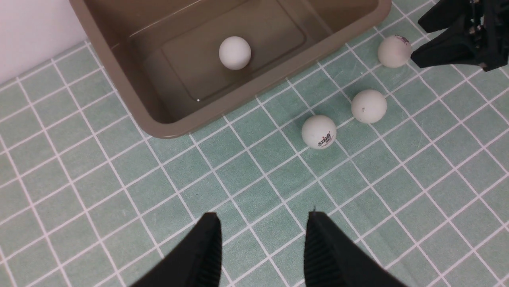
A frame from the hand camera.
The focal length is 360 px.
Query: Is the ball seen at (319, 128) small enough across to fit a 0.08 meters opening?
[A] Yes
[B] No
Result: [A]
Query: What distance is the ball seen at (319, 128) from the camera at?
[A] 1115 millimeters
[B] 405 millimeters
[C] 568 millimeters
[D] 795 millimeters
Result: [B]
